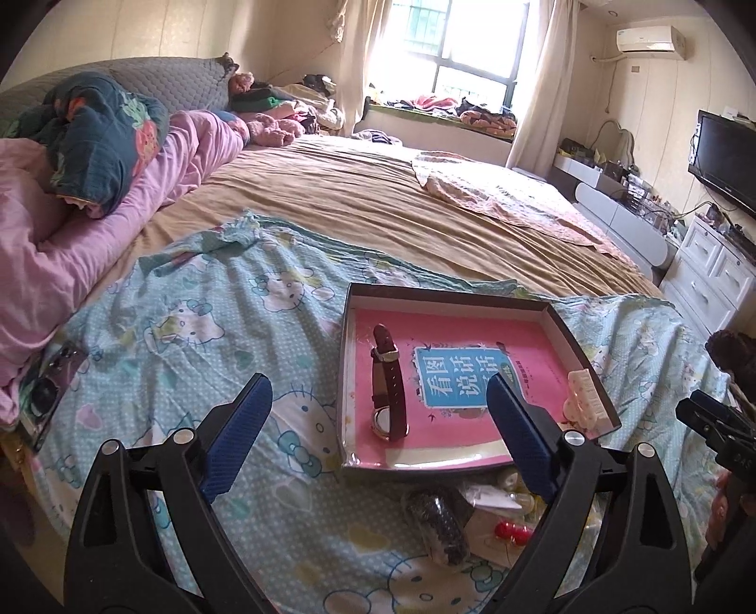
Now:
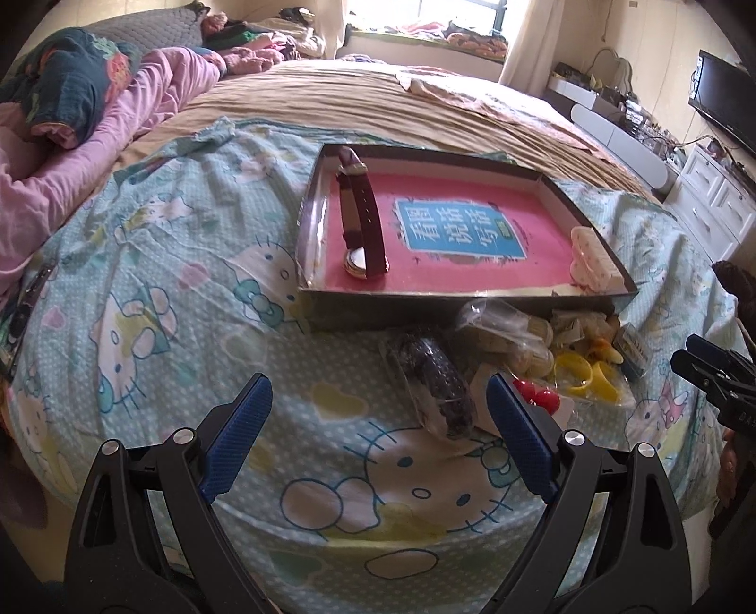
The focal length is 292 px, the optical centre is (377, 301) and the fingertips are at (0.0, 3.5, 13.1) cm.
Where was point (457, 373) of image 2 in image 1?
[457, 524]
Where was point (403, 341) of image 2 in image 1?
[420, 501]
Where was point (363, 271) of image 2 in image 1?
[387, 434]
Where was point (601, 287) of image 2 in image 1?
[588, 427]
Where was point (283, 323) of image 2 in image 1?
[322, 474]
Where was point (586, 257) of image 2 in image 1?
[578, 399]
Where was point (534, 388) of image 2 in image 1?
[515, 528]
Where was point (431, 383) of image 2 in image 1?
[438, 530]
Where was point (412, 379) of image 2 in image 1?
[424, 523]
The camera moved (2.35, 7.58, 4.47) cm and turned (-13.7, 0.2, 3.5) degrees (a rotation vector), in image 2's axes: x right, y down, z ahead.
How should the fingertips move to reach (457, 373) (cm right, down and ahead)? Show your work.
In image 1: (457, 524)
Lens distortion: too large to triangulate
Depth by eye ≈ 14.1 cm
Right of the camera ≈ 4.0 cm
Down from the camera ≈ 3.7 cm
Offset = (right, down, depth) - fingertips = (4.0, 3.7, 14.1) - (0.0, 3.5, 13.1) = (4.0, 0.2, 1.0) cm
Is that point where the fingertips would close? maybe
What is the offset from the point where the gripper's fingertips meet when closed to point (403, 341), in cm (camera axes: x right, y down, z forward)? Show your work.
In image 1: (420, 501)
Lens distortion: too large to triangulate
Depth by eye ≈ 16.2 cm
Right of the camera = (x - centre x) * depth / focal length = (403 - 377) * 16.2 / 292 = 1.4 cm
Down from the camera = (y - centre y) * depth / focal length = (341 - 301) * 16.2 / 292 = 2.2 cm
Offset = (right, down, depth) - fingertips = (1.4, 2.2, 16.2) - (0.0, 3.5, 13.1) = (1.4, -1.3, 3.1) cm
Is that point where the fingertips would close? no
